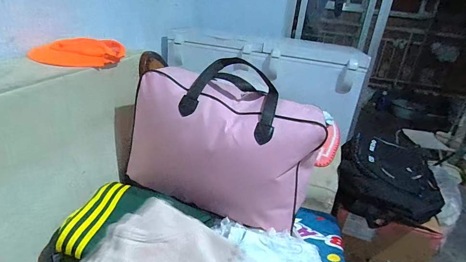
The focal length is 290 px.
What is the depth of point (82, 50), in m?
0.751
